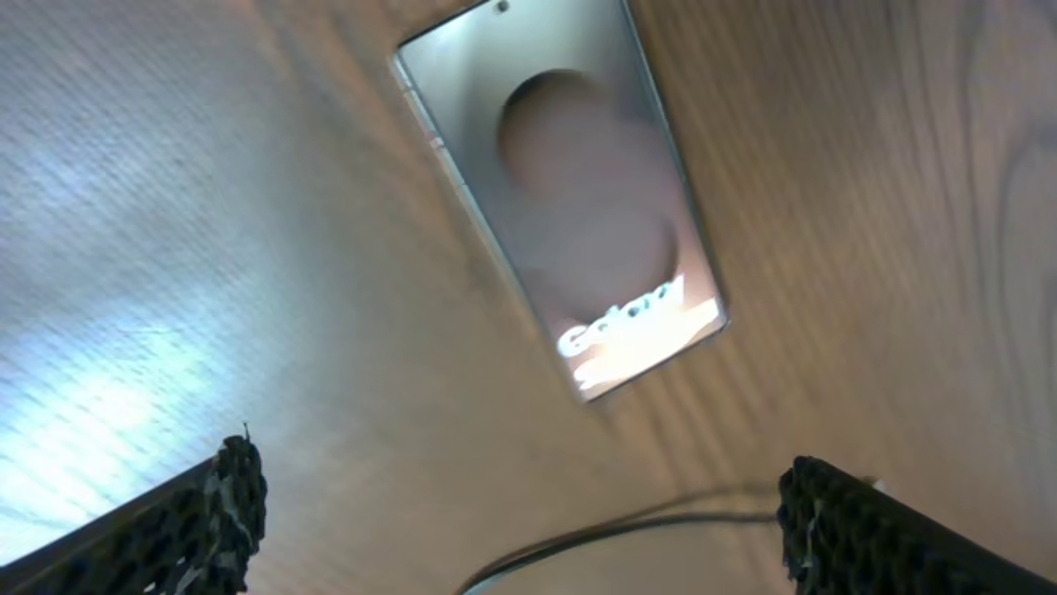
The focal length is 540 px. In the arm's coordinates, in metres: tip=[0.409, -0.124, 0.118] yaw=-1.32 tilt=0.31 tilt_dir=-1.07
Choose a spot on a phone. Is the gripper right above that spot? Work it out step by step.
Phone: pixel (526, 80)
Spot straight below the gripper: (436, 270)
Gap right in the picture ≈ 0.034 m
Gap up in the picture ≈ 0.068 m
Picture right, in the arm's axes = (cos(yaw), sin(yaw)) = (cos(-1.32), sin(-1.32)) = (0.248, -0.969)
Picture up, in the arm's axes = (-sin(yaw), cos(yaw)) = (0.969, 0.248)
Move = gap right · picture right + gap up · picture up = 0.034 · (0.248, -0.969) + 0.068 · (0.969, 0.248) = (0.074, -0.016) m
New position = tip + move = (0.409, -0.124) + (0.074, -0.016) = (0.483, -0.140) m
Distance to move = √(0.074² + (-0.016)²) = 0.076 m
Lined up (within 0.02 m)? 0.076 ≥ 0.02, so no
